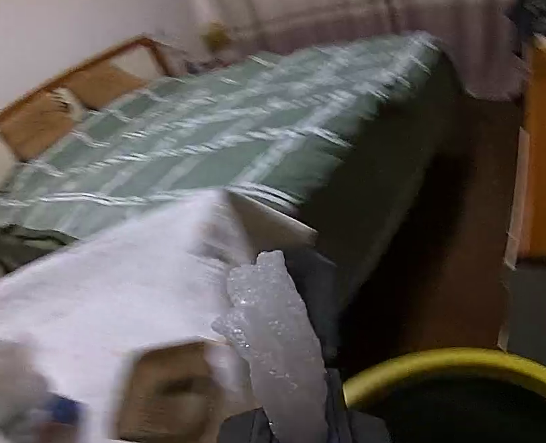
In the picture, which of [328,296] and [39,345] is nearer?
[39,345]

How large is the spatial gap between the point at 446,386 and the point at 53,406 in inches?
11.25

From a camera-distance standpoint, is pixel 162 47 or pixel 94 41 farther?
pixel 162 47

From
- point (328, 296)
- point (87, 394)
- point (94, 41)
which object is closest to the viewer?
point (87, 394)

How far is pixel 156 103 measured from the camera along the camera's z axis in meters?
2.385

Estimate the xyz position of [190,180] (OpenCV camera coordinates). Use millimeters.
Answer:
(-212, -107, 1050)

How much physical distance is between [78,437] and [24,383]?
56 millimetres

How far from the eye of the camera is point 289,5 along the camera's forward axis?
285.8 centimetres

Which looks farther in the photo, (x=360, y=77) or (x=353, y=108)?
(x=360, y=77)

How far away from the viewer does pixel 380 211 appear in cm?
116.1

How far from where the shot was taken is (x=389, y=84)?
1249 millimetres

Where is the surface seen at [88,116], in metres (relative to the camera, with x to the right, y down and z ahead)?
(-1.165, -0.694, 2.382)

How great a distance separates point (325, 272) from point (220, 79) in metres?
1.922

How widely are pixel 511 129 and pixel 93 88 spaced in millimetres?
2577

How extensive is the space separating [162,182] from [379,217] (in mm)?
622

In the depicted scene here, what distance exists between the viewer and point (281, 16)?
2936mm

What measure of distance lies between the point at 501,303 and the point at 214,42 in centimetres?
314.3

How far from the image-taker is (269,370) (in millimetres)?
100

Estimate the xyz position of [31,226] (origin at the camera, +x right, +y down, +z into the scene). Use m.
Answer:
(-0.916, -0.011, 1.376)

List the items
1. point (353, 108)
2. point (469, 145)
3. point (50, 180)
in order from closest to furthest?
point (353, 108) < point (50, 180) < point (469, 145)

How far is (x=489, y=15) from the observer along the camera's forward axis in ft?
6.989

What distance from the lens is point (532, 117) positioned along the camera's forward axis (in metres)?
0.826

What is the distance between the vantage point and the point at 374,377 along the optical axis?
27.1 centimetres
